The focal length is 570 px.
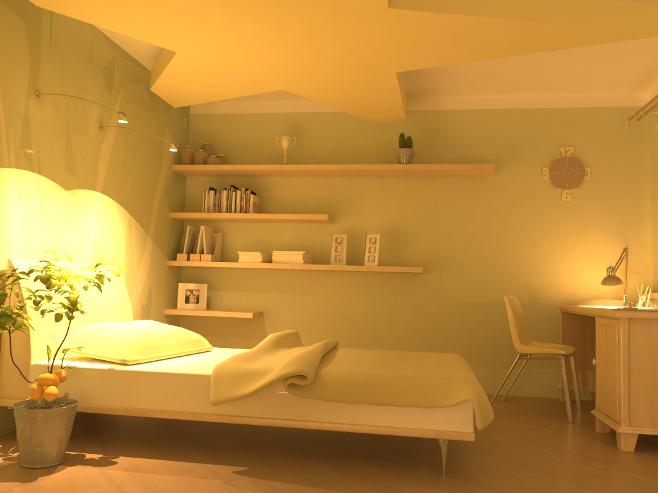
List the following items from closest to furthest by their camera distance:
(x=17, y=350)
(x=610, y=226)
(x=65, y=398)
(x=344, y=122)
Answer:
(x=65, y=398)
(x=17, y=350)
(x=610, y=226)
(x=344, y=122)

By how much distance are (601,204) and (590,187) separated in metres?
0.15

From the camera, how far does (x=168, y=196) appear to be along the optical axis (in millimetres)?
4702

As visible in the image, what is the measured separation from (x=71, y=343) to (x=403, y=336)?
2.59 m

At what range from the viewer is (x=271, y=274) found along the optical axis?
4857 millimetres

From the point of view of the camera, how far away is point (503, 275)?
4.55 meters

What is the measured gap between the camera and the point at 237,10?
282cm

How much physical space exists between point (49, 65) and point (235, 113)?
6.53 feet

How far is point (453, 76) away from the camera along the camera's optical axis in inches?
168

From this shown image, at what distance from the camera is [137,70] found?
4.15 meters

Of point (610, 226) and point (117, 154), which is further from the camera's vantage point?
point (610, 226)

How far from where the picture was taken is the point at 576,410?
3970mm

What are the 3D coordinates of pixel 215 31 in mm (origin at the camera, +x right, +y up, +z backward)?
(-609, 1158, -3062)

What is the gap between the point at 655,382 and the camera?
9.78 ft

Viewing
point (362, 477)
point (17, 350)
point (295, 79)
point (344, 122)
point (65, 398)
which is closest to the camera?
point (362, 477)

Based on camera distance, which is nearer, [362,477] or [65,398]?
[362,477]

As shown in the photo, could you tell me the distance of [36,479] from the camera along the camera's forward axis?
2.27 m

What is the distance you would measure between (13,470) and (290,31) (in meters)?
2.44

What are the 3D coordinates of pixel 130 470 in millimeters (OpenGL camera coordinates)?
(-839, -948, -2411)

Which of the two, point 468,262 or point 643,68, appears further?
point 468,262

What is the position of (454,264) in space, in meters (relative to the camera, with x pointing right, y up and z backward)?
(1.02, -0.15, -4.62)

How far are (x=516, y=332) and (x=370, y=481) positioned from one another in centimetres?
186

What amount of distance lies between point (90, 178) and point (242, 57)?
1.23 metres
